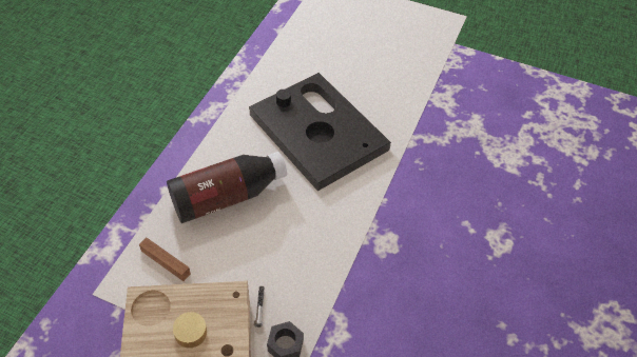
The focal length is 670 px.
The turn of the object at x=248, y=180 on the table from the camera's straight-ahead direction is 62 deg.
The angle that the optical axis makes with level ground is 53 deg.
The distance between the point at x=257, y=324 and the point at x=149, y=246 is 144 mm.
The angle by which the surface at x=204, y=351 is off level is 1 deg.
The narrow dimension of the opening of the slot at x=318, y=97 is 28 mm.
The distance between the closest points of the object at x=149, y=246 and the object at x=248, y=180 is 35 mm.
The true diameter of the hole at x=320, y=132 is 35 mm.
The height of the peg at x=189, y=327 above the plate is 12 mm.
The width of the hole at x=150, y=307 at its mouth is 37 mm.
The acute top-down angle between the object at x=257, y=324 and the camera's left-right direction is 88 deg.
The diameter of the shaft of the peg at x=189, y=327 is 30 mm.
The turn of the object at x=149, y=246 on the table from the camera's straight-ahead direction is 57 deg.
